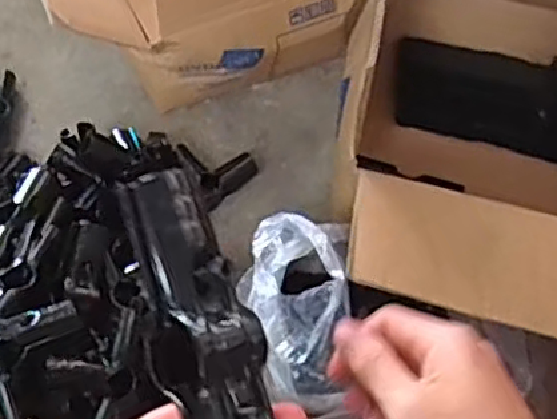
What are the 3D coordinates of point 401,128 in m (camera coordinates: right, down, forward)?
(0.153, -0.103, 1.004)

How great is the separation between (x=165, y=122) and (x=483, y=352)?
2.022ft

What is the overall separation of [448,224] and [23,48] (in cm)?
61.1

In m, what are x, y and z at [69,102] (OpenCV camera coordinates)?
(-0.267, -0.137, 0.983)

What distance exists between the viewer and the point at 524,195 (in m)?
1.000

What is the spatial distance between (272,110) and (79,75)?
25.9 cm

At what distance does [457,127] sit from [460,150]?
0.229 feet

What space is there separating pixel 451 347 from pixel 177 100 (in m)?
0.631

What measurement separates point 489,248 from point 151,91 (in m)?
0.468

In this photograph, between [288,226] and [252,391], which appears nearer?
[252,391]

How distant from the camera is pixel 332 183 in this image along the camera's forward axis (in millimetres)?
938

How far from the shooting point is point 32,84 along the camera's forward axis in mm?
994

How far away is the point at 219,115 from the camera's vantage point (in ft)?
3.277

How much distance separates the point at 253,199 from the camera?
0.930 metres

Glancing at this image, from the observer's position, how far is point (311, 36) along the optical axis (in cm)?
100.1

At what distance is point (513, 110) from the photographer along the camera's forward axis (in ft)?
3.433

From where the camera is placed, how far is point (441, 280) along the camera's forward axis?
739mm

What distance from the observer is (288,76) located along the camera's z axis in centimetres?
105.7

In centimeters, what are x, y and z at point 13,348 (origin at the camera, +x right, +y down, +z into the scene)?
(-21.0, 11.0, 62.1)
